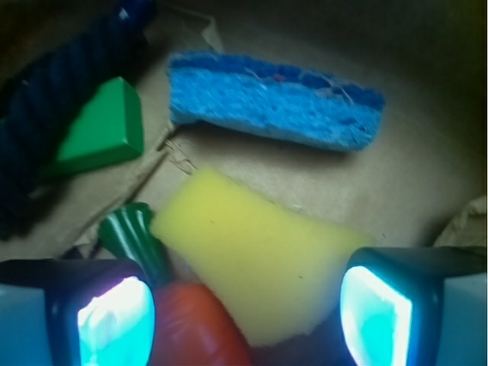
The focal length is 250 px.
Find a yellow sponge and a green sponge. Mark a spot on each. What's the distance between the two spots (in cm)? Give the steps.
Yellow sponge: at (252, 256), depth ≈ 6.8 cm
Green sponge: at (103, 131), depth ≈ 9.1 cm
Gap across the image ≈ 6.6 cm
Depth gap = 9.1 - 6.8 = 2.3 cm
Distance = √(gap across the image² + depth gap²) = √(6.6² + 2.3²) = 7.0 cm
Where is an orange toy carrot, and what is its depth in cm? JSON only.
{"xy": [194, 329], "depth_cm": 7.1}
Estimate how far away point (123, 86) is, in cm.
9.4
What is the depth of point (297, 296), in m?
0.065
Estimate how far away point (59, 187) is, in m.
0.102
